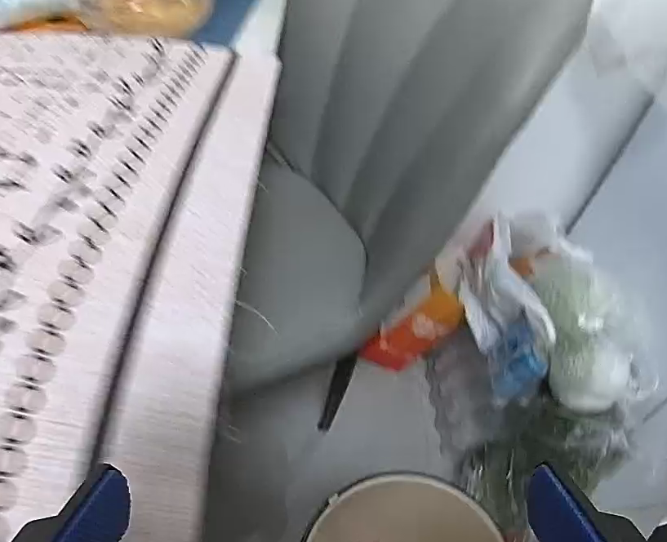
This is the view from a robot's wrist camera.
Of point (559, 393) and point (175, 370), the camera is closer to point (175, 370).
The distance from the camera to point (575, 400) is 761 mm.
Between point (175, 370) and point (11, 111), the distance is 212 mm.
